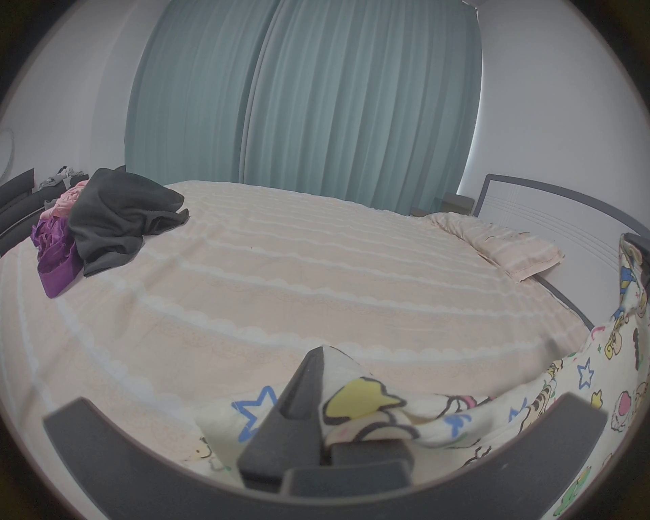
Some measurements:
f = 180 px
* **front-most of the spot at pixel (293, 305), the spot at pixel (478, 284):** The spot at pixel (293, 305)
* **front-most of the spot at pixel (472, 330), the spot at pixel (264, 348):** The spot at pixel (264, 348)
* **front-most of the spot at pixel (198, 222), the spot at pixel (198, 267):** The spot at pixel (198, 267)
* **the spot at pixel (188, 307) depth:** 14.3 cm
